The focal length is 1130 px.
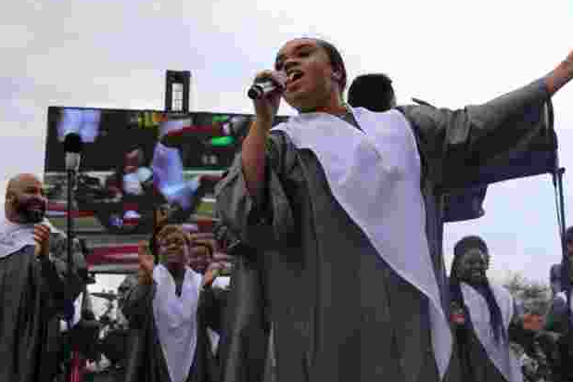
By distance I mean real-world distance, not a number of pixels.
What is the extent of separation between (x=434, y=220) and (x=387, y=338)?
0.56m

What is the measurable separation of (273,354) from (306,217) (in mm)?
479

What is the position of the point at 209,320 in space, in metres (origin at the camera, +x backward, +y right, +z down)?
(-9.20, -0.63, 1.05)

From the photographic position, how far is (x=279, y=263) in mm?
3890

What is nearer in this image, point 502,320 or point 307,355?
point 307,355

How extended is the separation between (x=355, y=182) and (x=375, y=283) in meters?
0.36

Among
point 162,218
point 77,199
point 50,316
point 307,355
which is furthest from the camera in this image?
point 77,199

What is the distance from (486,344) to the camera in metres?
8.87

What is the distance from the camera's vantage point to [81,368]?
13.8m

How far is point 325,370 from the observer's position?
358 cm

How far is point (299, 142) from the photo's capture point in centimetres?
394

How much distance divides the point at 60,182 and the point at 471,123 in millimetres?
16468

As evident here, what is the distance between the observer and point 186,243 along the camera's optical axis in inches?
380

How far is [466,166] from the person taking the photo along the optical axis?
3.95 m

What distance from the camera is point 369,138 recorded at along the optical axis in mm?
3934

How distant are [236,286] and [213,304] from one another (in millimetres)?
2793

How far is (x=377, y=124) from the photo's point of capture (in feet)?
13.2

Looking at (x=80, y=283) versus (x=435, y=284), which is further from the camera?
(x=80, y=283)

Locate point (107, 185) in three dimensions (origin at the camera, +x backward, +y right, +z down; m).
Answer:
(-19.67, -3.12, -0.09)

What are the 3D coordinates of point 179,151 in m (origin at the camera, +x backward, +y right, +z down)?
(-20.20, -1.91, -0.71)

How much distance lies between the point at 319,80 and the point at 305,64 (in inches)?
3.2

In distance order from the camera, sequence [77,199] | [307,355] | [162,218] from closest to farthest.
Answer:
[307,355], [162,218], [77,199]

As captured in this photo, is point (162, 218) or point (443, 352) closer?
point (443, 352)
